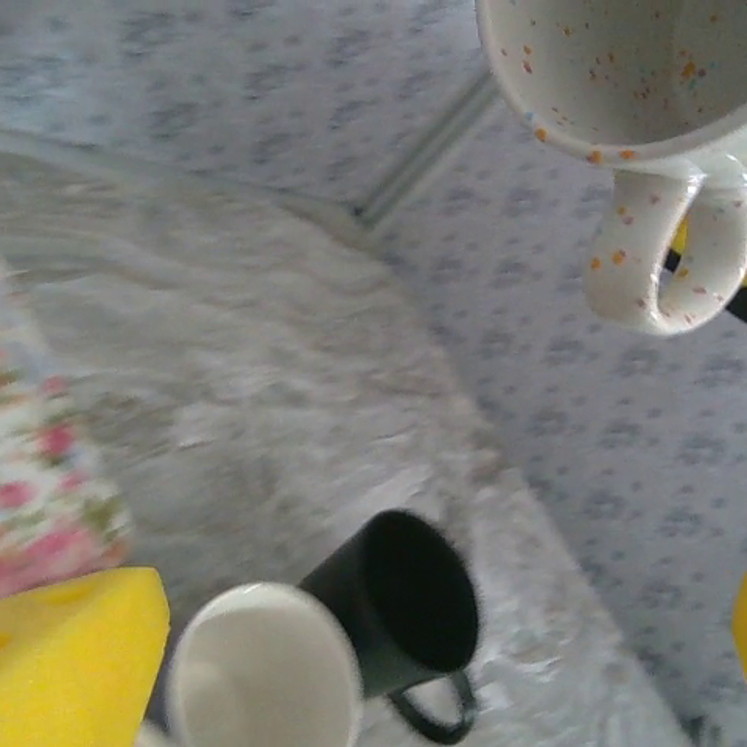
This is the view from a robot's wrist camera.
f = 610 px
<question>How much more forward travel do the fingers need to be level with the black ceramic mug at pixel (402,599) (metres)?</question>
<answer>0.198 metres.</answer>
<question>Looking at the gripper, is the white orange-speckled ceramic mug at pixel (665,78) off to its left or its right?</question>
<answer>Right.</answer>
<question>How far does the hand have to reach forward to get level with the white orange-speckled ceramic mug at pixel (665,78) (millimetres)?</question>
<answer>125 millimetres.</answer>
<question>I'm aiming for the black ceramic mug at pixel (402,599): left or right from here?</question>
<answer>Left.</answer>
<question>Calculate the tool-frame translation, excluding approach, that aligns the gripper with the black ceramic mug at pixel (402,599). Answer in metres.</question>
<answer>Left 0.026 metres / down 0.203 metres.</answer>
